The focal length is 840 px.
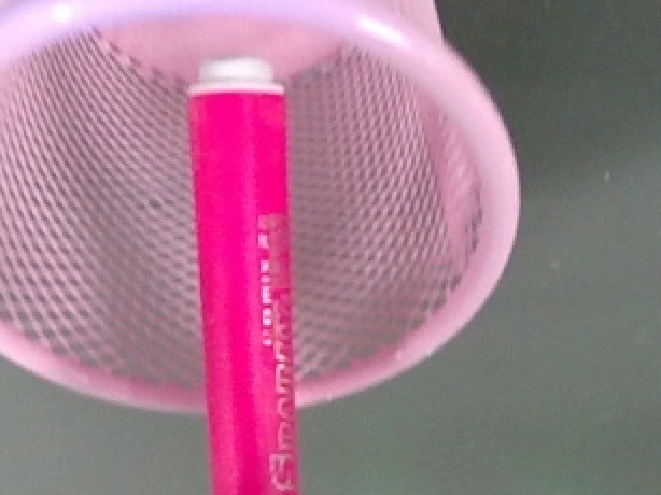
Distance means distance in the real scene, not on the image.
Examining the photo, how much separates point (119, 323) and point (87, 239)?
19 millimetres

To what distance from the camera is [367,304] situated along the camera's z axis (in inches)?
6.17

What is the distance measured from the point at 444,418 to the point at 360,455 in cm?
4.5

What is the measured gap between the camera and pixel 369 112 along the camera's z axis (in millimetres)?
186

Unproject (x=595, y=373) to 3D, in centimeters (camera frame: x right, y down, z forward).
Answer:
(10.5, 5.0, 32.7)

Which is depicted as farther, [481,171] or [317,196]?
[317,196]

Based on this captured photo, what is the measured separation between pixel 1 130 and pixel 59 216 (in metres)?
0.020

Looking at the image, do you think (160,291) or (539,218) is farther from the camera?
(539,218)

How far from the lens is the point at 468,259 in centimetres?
13.3

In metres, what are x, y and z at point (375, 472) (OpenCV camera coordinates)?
(0.021, 0.104, 0.379)

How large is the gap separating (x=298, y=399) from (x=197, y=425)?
196 mm

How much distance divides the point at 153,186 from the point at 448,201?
0.244 feet

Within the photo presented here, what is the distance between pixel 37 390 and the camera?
1.031ft

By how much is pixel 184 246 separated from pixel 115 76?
0.050 meters

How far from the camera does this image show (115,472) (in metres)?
0.365

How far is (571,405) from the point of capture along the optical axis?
0.344m

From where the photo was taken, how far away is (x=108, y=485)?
0.373 meters

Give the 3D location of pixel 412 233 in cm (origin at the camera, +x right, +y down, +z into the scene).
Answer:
(1.5, -0.2, 15.5)

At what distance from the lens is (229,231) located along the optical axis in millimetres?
127

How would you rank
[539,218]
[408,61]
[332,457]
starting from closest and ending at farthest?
[408,61], [539,218], [332,457]

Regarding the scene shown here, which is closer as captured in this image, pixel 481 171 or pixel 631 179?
pixel 481 171

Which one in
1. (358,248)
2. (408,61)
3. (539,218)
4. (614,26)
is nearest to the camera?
(408,61)

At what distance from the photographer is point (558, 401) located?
0.342 metres
